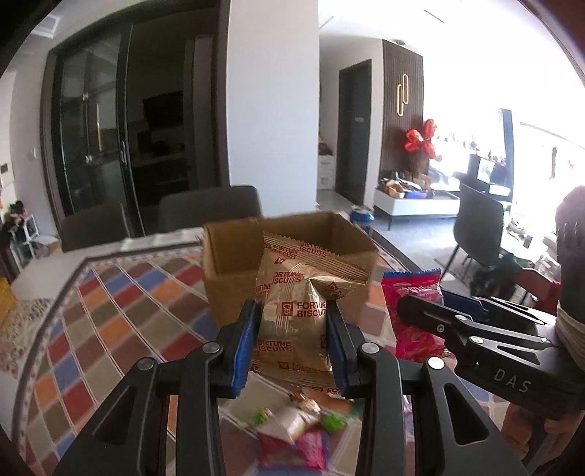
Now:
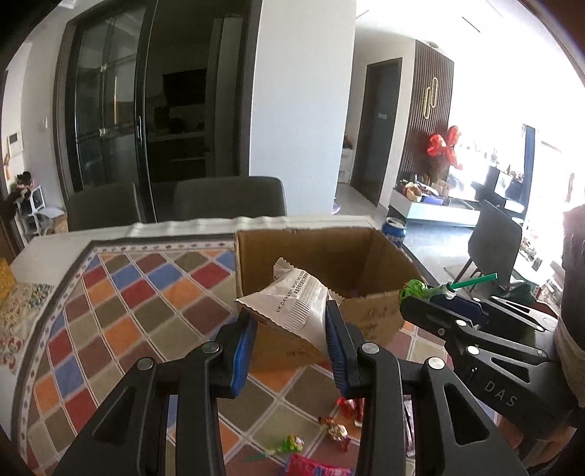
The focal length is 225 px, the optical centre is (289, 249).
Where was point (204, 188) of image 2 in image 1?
[185, 201]
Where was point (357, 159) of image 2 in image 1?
[339, 164]
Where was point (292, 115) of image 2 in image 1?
[266, 127]
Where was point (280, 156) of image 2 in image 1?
[259, 168]
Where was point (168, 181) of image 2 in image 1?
[155, 204]
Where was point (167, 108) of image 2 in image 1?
[149, 132]
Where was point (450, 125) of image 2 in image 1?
[426, 119]
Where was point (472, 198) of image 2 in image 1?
[457, 188]
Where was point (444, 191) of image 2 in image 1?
[426, 184]
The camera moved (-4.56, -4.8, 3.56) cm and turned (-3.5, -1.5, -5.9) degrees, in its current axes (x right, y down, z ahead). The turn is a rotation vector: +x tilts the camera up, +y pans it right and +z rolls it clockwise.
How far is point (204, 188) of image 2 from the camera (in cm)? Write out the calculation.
In image 1: (185, 201)
Lens distortion: too large to triangulate
Estimated depth ≈ 65.9 cm
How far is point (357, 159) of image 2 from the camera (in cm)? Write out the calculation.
In image 1: (339, 164)
Lens distortion: too large to triangulate
Estimated depth ≈ 331.0 cm
